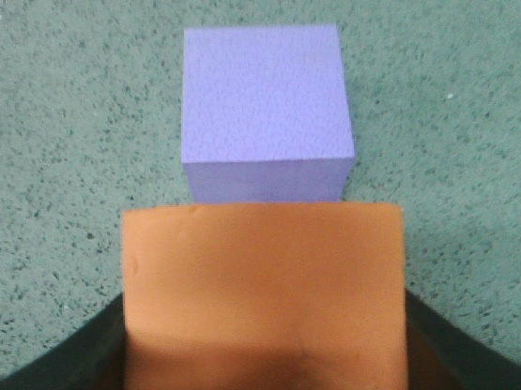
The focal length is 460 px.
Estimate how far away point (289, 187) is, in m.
0.175
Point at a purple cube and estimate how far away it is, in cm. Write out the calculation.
Pixel: (268, 135)
Edges: (182, 115), (348, 112)
Size in pixels = √((348 − 182)² + (115 − 112)²) = 166 px
Physical size ≈ 5.9 cm
Depth = focal length × physical size ÷ size in pixels = 460 × 5.9 ÷ 166 = 16.3 cm
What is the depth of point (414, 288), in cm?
19.8
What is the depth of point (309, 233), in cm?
8.9
